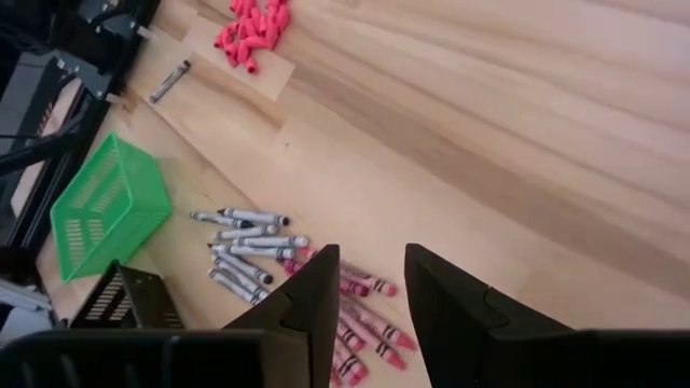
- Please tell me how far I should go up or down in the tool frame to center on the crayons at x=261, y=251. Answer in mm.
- 101 mm down.
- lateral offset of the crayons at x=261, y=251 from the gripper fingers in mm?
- 84 mm to the left.
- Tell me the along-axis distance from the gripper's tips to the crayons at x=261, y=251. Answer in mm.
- 182 mm.
